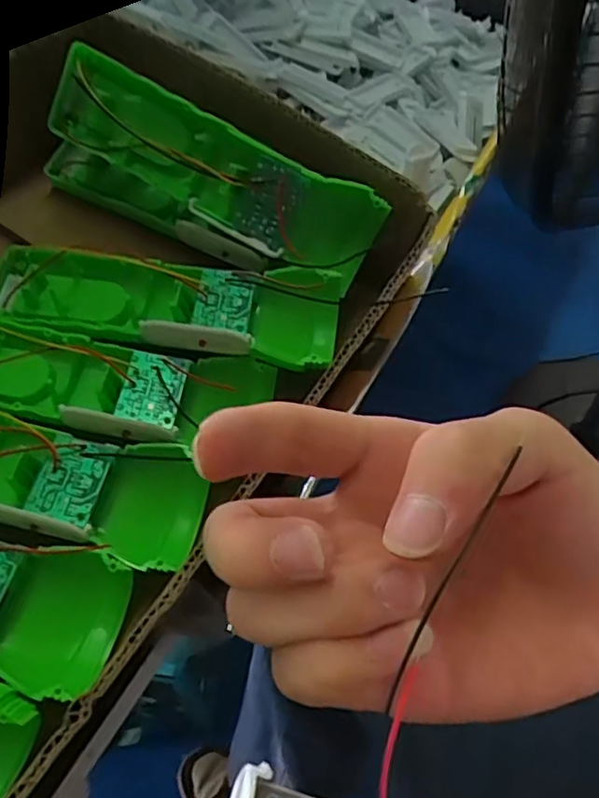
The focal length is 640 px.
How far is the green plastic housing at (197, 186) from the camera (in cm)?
30.6
